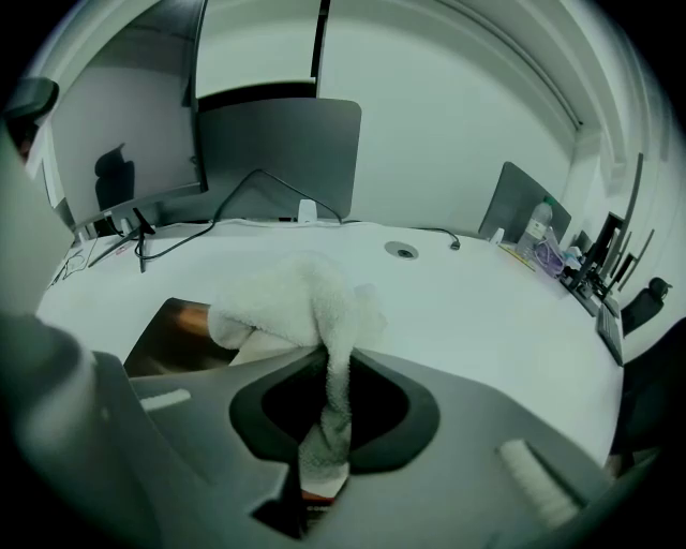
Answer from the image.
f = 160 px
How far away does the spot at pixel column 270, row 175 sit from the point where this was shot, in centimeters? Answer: 24.7 cm.
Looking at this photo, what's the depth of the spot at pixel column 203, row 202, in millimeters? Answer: 268 mm.
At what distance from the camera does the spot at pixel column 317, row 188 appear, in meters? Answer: 0.273 m.
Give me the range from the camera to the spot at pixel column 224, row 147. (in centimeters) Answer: 20.9 cm.
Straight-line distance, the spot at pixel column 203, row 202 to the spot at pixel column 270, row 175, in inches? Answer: 6.9 in.
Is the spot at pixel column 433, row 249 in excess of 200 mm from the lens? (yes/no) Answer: Yes.
